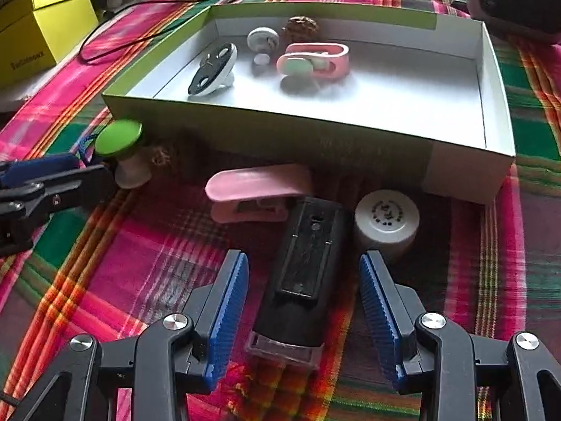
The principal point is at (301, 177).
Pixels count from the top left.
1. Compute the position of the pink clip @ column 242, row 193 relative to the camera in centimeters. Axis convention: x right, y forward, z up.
(-2.4, 13.6, -0.7)
